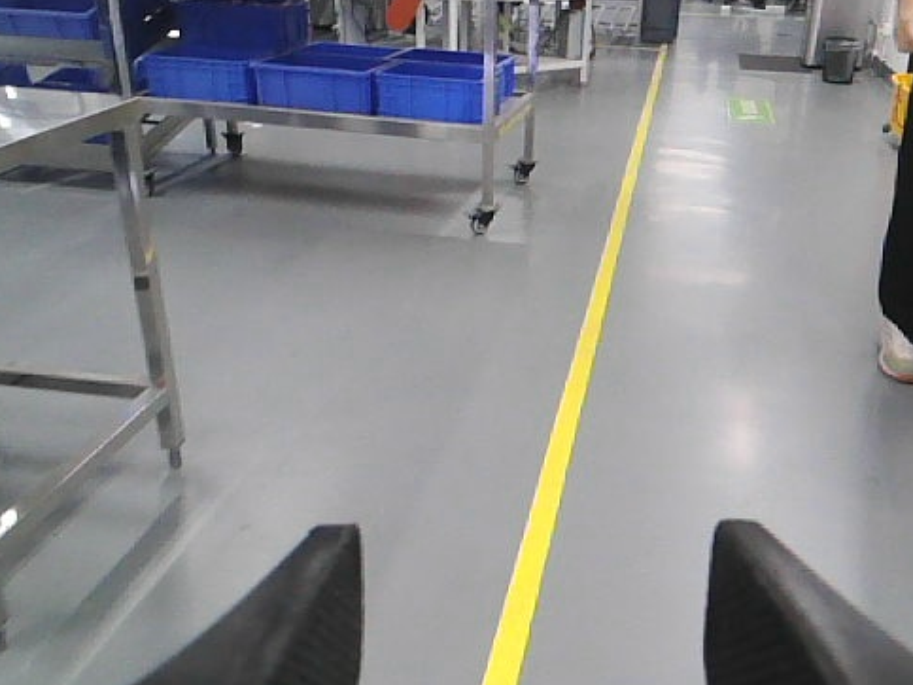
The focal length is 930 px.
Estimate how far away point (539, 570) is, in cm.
174.9
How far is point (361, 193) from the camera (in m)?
3.883
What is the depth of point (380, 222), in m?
3.569
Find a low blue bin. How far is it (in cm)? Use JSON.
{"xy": [318, 76], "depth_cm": 344.7}
